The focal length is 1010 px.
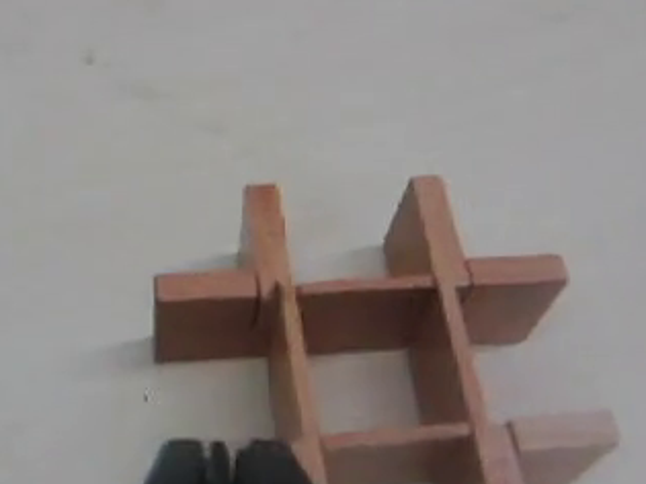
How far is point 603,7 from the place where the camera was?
26.3cm

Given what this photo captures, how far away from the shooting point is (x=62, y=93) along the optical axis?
22.6 centimetres

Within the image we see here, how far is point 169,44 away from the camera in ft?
0.78

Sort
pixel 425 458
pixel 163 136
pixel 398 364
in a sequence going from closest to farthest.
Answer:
pixel 425 458 → pixel 398 364 → pixel 163 136

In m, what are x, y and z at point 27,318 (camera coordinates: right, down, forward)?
(-0.058, 0.015, 0.194)

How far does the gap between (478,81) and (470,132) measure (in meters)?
0.02

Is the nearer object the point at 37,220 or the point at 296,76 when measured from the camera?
the point at 37,220

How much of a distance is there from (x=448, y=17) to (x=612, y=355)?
0.10 meters

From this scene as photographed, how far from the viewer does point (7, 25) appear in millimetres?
235

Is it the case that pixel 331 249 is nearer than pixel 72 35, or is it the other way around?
pixel 331 249

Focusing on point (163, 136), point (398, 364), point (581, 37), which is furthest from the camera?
point (581, 37)

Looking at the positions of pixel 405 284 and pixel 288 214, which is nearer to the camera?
pixel 405 284

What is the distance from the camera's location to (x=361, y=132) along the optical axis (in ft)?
0.76

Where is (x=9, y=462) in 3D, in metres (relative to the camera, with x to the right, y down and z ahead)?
(-0.057, 0.040, 0.178)

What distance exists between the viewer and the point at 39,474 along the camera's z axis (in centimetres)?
17.7

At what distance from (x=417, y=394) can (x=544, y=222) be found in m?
0.05

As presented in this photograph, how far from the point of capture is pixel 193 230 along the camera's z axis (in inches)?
8.28

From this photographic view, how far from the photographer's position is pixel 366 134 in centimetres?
23.1

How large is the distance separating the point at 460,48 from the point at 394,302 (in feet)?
0.29

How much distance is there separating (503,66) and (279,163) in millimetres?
63

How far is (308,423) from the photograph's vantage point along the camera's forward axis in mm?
164

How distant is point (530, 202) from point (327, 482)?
0.08 meters

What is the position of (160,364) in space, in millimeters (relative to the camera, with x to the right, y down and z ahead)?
(-31, 24, 193)
